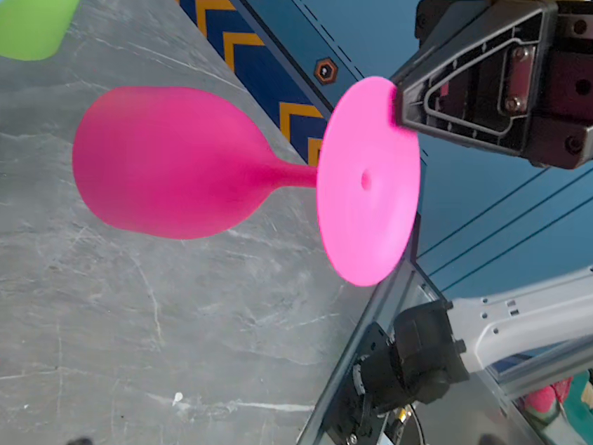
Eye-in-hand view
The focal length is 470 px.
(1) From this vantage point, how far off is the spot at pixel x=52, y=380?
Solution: 14.8 inches.
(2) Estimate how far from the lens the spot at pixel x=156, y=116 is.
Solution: 9.2 inches.
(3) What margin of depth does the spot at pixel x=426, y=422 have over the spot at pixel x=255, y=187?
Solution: 17.5 inches.
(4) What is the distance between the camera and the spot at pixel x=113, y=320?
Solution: 17.2 inches.
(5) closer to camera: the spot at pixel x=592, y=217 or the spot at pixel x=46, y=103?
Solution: The spot at pixel x=46, y=103.
